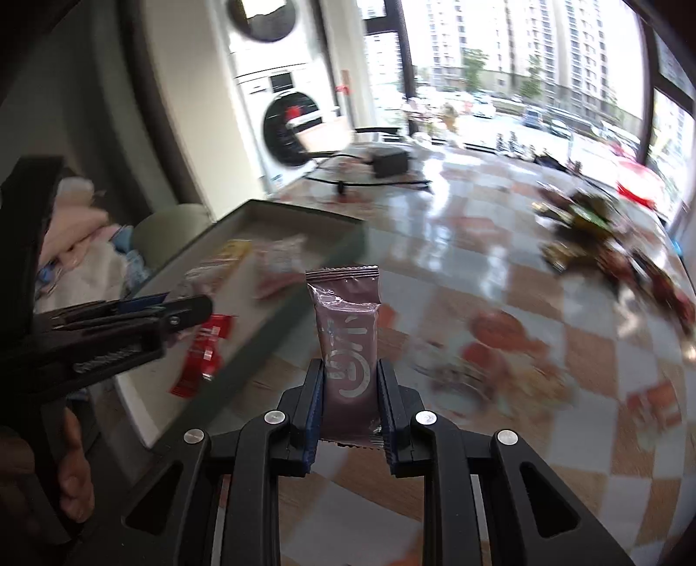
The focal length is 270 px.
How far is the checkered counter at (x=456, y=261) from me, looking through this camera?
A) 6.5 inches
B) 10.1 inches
B) 10.1 inches
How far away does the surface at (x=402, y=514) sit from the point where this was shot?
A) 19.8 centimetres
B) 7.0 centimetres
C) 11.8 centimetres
C) 11.8 centimetres
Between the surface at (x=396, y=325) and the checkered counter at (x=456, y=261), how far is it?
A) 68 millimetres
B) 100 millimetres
B) 100 millimetres
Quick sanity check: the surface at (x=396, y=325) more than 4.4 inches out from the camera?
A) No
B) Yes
B) Yes
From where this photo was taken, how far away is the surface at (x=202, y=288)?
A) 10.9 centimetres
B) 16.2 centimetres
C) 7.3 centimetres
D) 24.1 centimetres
B) 16.2 centimetres
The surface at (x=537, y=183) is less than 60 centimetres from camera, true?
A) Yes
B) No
A) Yes
